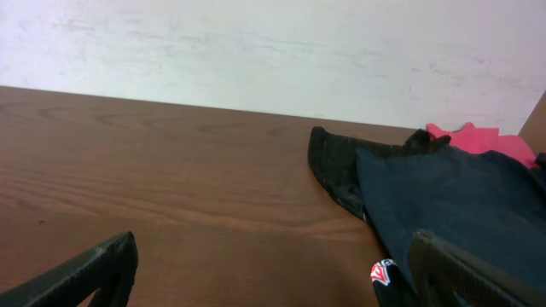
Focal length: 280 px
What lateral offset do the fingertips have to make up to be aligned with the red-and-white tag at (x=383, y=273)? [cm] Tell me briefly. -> 11.5 centimetres to the right, approximately.
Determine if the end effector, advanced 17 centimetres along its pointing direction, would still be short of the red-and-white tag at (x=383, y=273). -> No.
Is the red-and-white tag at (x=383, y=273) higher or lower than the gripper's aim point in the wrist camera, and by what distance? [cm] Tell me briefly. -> A correction of 15.9 centimetres down.
